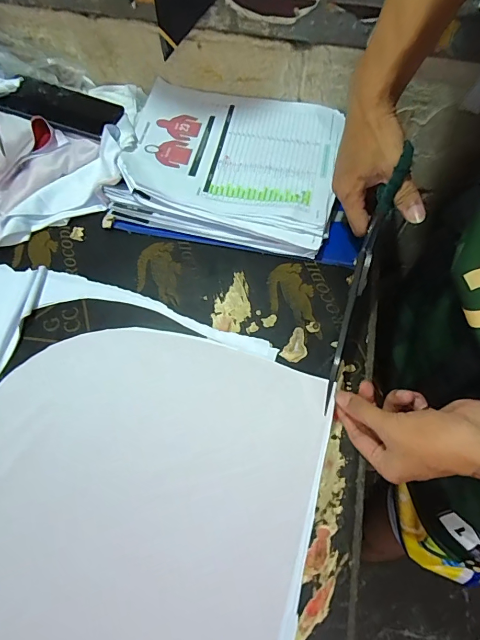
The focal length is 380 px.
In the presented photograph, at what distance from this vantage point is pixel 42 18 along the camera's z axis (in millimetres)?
532

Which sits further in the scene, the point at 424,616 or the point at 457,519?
the point at 424,616

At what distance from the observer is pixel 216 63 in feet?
1.767

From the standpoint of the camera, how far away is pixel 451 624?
3.153 ft

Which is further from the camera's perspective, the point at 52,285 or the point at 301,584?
the point at 52,285

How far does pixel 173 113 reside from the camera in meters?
0.556

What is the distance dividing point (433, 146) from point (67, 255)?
55.3cm

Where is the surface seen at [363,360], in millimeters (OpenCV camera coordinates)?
(139, 45, 433)

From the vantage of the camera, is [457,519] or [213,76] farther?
[213,76]

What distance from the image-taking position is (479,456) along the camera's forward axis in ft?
0.925

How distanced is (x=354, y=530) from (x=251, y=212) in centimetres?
37.0

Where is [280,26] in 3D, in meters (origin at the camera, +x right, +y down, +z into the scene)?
(0.050, -0.363, 0.476)

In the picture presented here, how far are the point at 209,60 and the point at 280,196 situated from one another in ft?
0.758

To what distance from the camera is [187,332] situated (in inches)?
17.71

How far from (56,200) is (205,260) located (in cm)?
21.9

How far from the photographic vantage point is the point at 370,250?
0.417 m

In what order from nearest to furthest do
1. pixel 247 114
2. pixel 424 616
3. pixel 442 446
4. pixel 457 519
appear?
pixel 442 446 → pixel 457 519 → pixel 247 114 → pixel 424 616

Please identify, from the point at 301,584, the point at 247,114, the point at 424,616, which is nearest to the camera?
the point at 301,584

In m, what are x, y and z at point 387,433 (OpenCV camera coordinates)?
(0.126, 0.097, 0.328)

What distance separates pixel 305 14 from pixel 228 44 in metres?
0.108

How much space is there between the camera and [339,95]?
0.548 m

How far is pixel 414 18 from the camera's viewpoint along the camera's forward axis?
12.93 inches

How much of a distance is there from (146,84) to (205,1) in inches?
6.39
